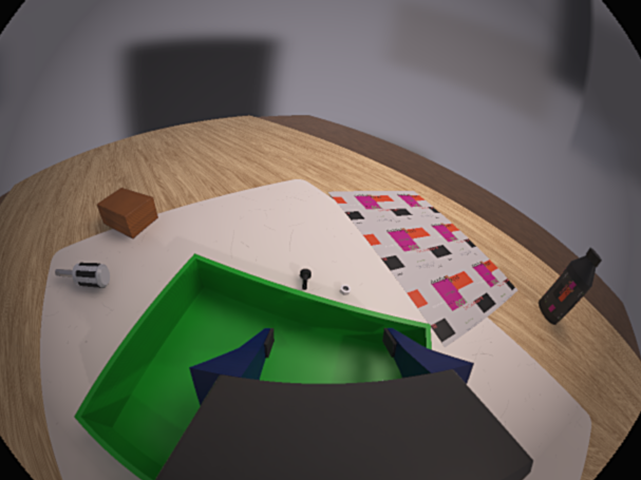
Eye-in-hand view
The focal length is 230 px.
Out of the bottle @ (x=563, y=286) and the tray @ (x=217, y=326), which one is the farther away?
Probably the bottle.
What depth does the camera see the point at (x=276, y=268) at?
23.6 cm from the camera.
The point at (x=244, y=311) — depth?
Somewhere near 18.5 cm.
Could you estimate how far the nut @ (x=344, y=287) is from the camera?
It's roughly 22.8 cm from the lens.
